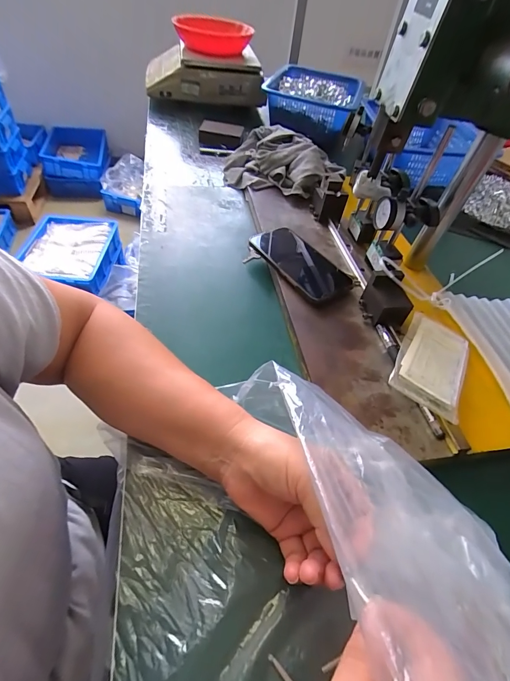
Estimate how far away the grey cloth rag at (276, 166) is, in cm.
68.8
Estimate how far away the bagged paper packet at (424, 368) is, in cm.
39.3
